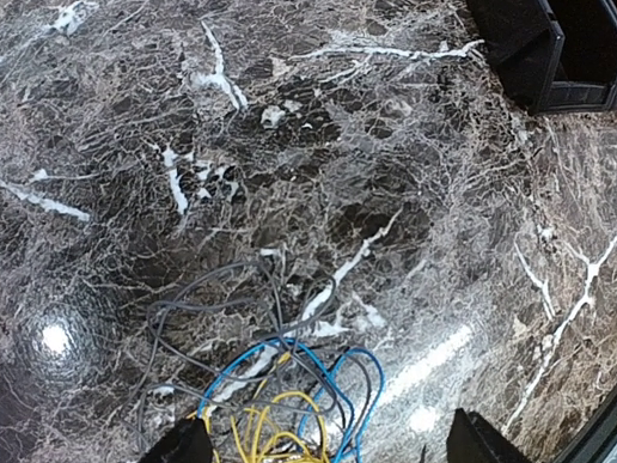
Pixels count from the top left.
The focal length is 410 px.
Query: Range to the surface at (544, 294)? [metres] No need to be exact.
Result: It's roughly 0.27 metres from the lens.
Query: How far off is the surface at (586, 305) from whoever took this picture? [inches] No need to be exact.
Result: Its depth is about 11 inches.
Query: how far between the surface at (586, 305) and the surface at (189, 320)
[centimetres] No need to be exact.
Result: Looks like 31 centimetres.
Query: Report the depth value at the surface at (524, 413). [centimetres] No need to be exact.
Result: Maybe 25 centimetres.
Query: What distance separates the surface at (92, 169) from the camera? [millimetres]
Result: Around 210 millimetres.
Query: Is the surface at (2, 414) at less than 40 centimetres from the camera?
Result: Yes
